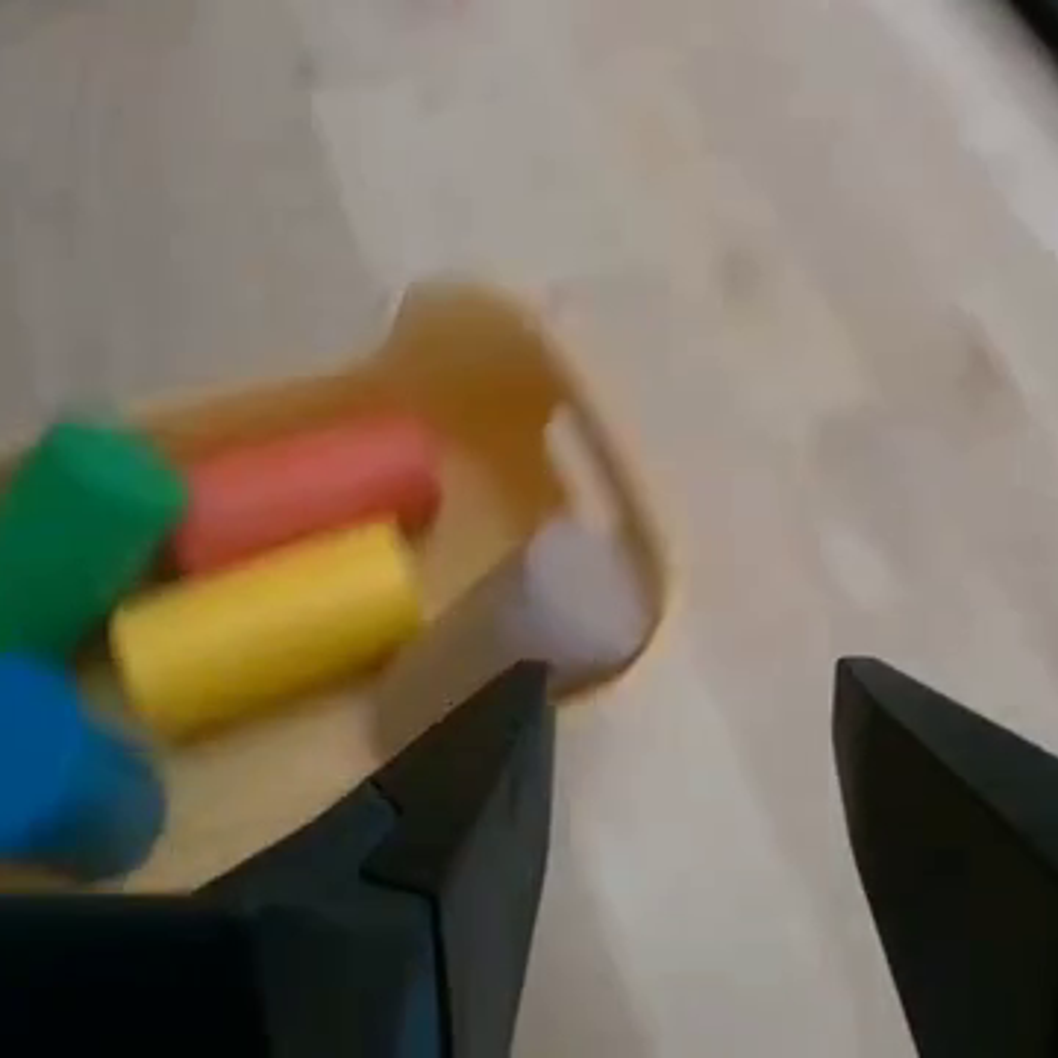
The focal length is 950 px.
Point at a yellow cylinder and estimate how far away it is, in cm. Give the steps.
Location: (251, 633)
Edge pixels: (125, 681), (412, 576)
Size in the image = sqrt((412 - 125)^2 + (681 - 576)^2) = 306 px
Actual size ≈ 6.0 cm
Depth = focal length * actual size / size in the image = 950 * 6.0 / 306 = 18.6 cm
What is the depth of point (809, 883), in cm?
22.1
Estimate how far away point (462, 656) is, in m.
0.184
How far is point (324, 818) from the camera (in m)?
0.070
